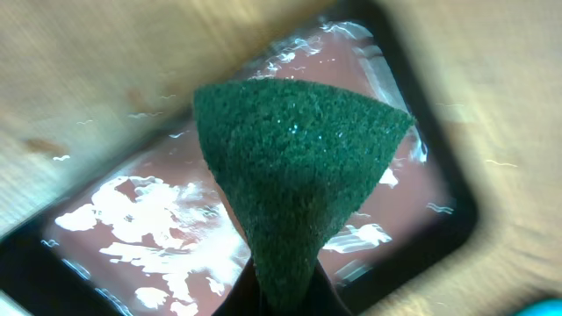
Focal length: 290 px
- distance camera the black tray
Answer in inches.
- It's roughly 7.2 inches from the lens.
